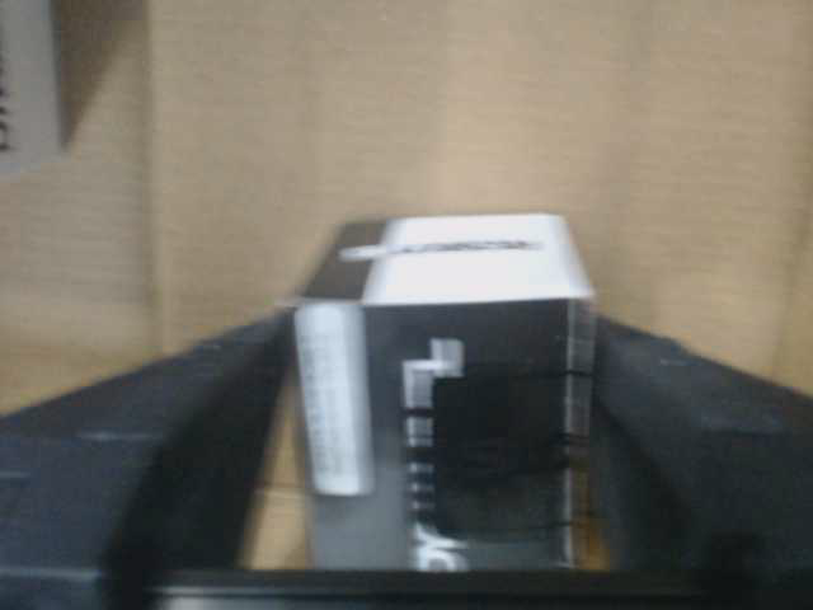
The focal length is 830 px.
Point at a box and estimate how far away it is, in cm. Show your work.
Location: (445, 329)
Edges: (303, 397), (590, 389)
Apparent size = √((590 - 303)² + (397 - 389)²) = 287 px
Real size ≈ 4.5 cm
Distance from the camera = focal length × real size / apparent size = 830 × 4.5 / 287 = 13.0 cm
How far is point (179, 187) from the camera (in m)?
0.177
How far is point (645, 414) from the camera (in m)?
0.111
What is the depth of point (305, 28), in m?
0.163
